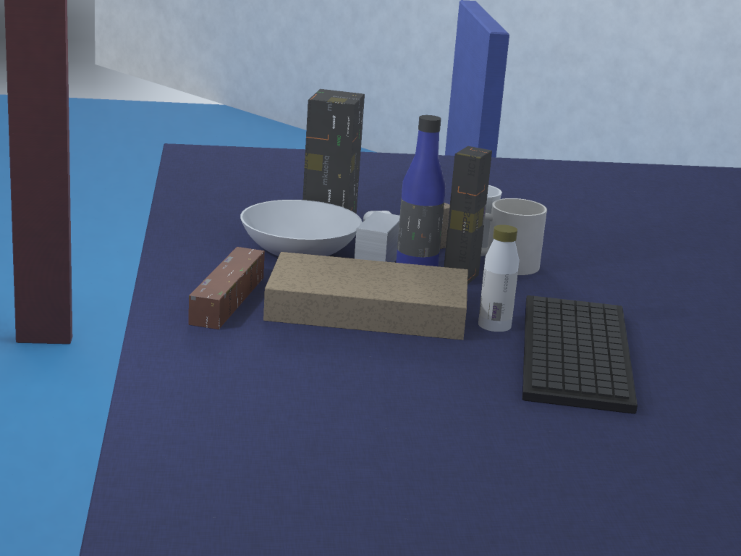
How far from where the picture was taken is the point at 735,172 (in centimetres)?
245.0

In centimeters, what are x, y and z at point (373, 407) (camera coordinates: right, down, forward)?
(0.4, 14.4, 142.7)

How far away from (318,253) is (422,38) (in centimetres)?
366.4

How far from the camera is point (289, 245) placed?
1.788m

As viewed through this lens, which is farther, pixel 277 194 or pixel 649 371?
pixel 277 194

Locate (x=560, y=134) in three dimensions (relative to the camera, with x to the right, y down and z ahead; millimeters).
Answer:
(741, -560, 4980)

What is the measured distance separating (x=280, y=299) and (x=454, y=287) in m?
0.228

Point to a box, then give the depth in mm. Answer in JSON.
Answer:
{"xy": [226, 288], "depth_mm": 1614}

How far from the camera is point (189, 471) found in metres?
1.269

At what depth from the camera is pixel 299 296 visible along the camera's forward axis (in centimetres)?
161.3

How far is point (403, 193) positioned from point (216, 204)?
0.413m

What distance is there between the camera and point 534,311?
5.514 feet

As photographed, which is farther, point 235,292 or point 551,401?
point 235,292

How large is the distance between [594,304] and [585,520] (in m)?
0.530

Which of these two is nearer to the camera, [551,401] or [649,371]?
[551,401]

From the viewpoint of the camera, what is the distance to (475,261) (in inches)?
71.20

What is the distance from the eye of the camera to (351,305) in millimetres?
1612

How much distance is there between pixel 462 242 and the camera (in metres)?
1.776
